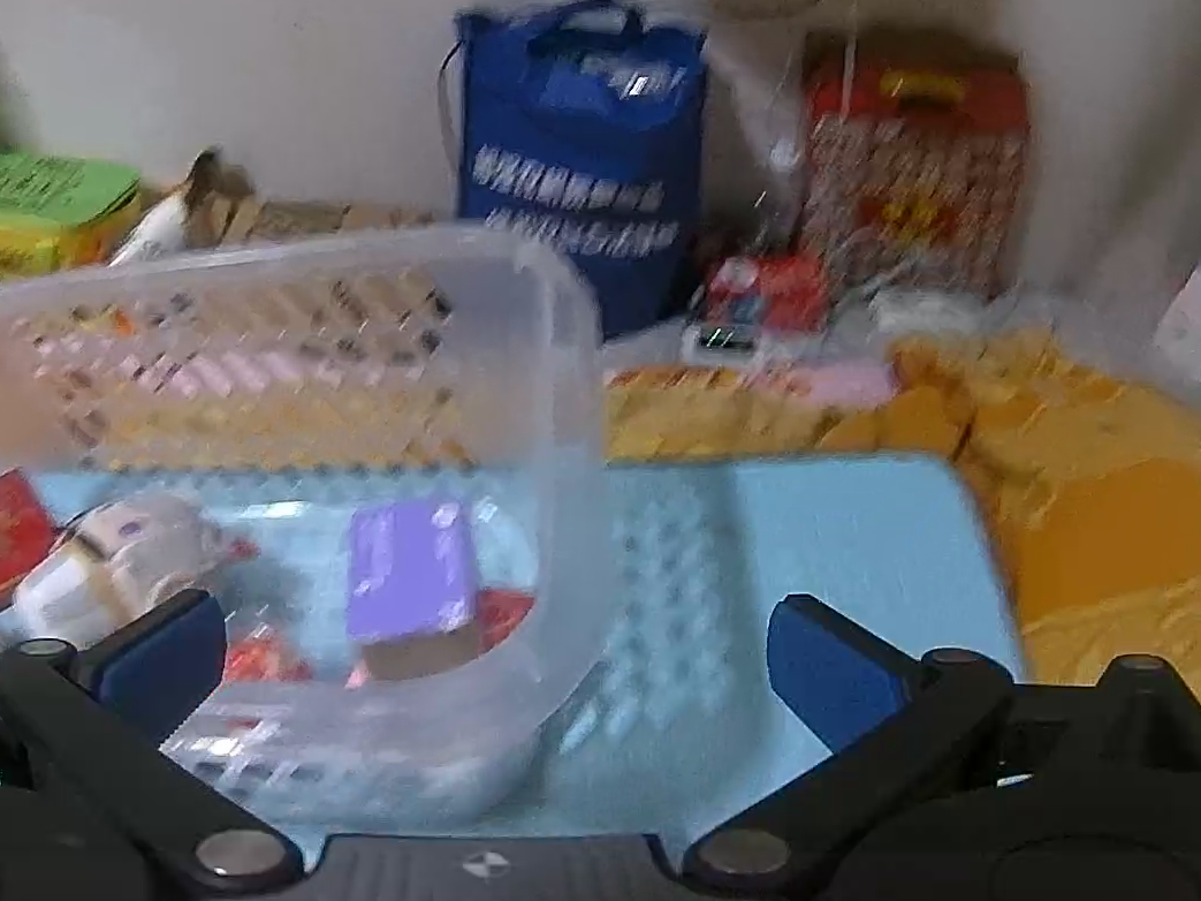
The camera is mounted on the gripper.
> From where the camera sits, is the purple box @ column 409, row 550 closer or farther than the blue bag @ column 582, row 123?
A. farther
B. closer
B
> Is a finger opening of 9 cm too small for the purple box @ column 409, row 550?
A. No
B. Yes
A
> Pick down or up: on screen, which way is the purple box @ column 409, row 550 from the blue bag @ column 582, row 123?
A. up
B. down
B
